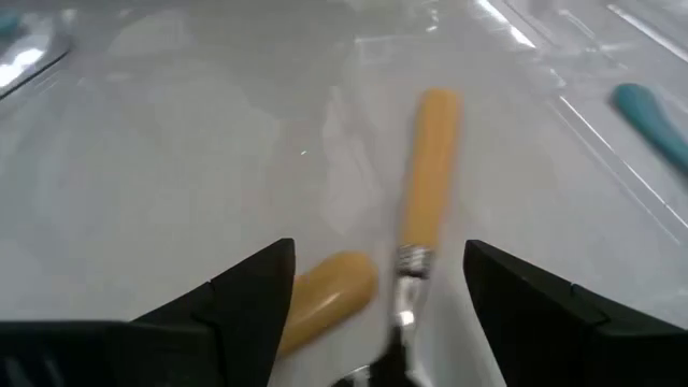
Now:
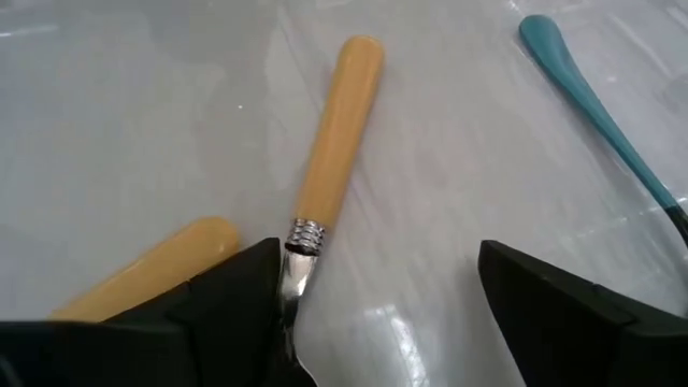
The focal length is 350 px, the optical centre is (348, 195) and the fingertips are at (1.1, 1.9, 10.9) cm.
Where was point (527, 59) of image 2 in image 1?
[623, 124]
